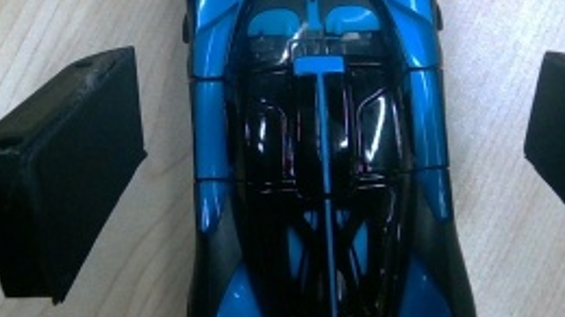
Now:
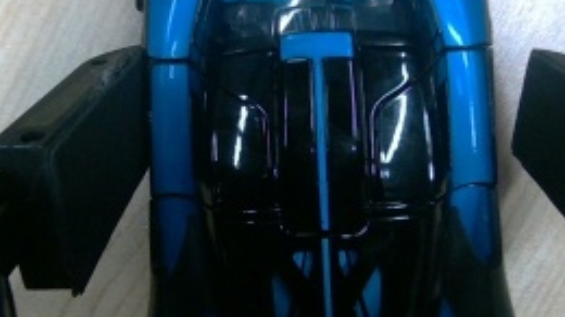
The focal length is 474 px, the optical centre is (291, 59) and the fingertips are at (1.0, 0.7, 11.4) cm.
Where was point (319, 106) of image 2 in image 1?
[321, 106]
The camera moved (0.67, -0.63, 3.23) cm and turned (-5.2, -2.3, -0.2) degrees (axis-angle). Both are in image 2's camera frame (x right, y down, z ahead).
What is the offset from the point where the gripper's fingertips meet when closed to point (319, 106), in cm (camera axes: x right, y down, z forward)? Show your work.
Same point in image 1: (321, 106)
Lens distortion: small
Without the rotation = (321, 106) rotated by (5.2, 2.3, 0.2) degrees = (340, 63)
Parallax in y = 63 - 106 = -43 px
Pixels from centre = 63 - 59 = 4 px
Depth = (focal length * move down - pixels from centre * move ahead) / parallax = (474 * (-0.63) - 4 * 3.23) / (-43) = (-298.62 - 12.92) / (-43) = -311.54 / (-43) = 7.2 cm
Right of the camera = (x - centre x) * depth / focal length = (319 - 291) * 7.2 / 474 = 0.4 cm
Down from the camera = (y - centre y) * depth / focal length = (106 - 59) * 7.2 / 474 = 0.7 cm
From the fingertips = (right, down, depth) - fingertips = (0.4, 0.7, 7.2) - (1.0, 0.7, 11.4) = (-0.6, 0.0, -4.2) cm
Between the fingers? maybe
